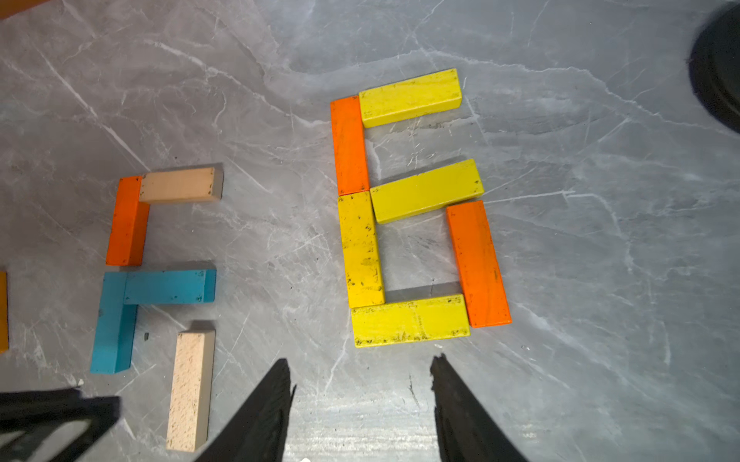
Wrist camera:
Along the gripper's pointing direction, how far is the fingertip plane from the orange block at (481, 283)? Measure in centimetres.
9.7 centimetres.
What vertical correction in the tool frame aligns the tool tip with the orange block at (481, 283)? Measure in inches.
Down by 1.5 inches.
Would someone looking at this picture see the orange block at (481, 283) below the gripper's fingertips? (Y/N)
N.
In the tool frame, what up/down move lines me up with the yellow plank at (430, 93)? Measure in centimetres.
Up by 8.3 centimetres.
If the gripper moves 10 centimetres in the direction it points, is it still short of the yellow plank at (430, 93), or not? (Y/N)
Y.
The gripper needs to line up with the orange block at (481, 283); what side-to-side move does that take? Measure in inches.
Right by 3.5 inches.
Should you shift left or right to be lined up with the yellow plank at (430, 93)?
Right.
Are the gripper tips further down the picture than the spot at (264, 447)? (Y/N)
N.
